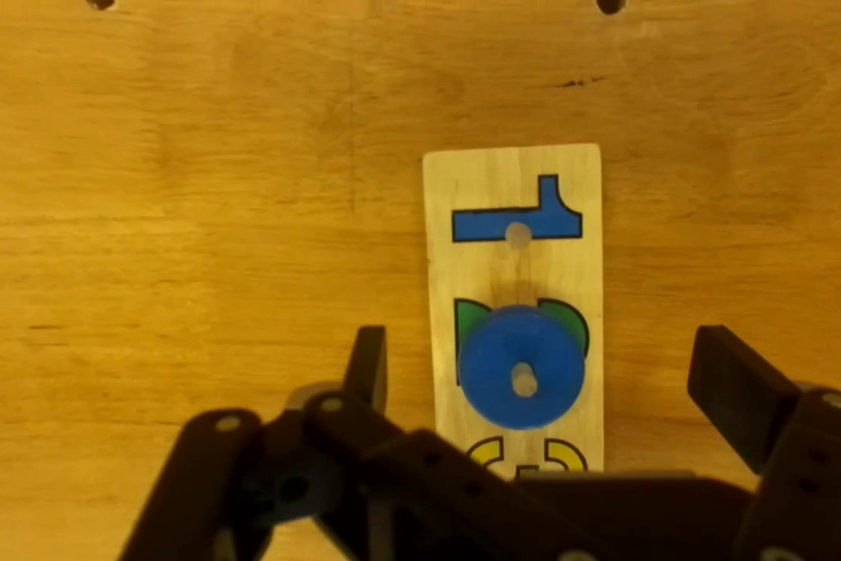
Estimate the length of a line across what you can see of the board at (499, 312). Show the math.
True size ≈ 5.6 cm
Endpoints: (430, 315), (602, 308)
Apparent size = √((602 − 430)² + (315 − 308)²) = 172 px
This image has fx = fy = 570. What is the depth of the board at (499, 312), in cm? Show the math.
Depth = focal length × true size / apparent size = 570 × 5.6 / 172 = 18.6 cm
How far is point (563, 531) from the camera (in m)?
0.073
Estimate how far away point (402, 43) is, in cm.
17.9
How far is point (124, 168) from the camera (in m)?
0.190
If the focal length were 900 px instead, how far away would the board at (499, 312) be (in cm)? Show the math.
Depth = focal length × true size / apparent size = 900 × 5.6 / 172 = 29.3 cm
